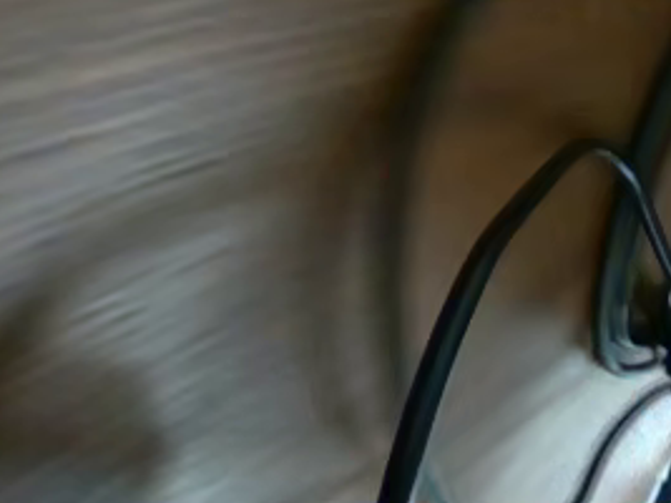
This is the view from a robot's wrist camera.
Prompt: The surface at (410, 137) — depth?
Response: Approx. 11 cm

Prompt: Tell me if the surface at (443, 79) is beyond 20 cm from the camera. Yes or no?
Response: No

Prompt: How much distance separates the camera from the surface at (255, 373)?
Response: Approx. 10 cm

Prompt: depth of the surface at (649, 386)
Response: Approx. 25 cm

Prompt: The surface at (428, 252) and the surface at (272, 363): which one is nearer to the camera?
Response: The surface at (272, 363)

